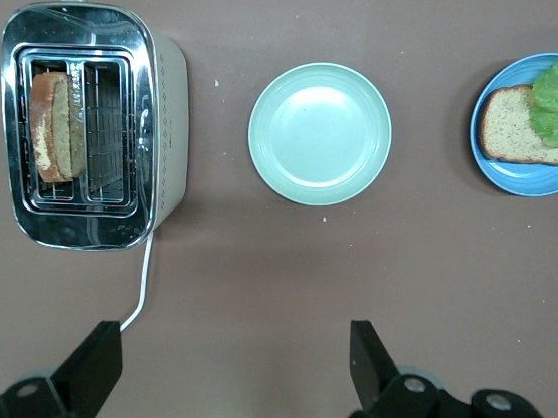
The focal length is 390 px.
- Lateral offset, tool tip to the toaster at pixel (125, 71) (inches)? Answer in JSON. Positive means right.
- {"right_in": -4.8}
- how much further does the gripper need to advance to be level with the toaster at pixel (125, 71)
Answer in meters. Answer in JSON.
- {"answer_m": 0.225}
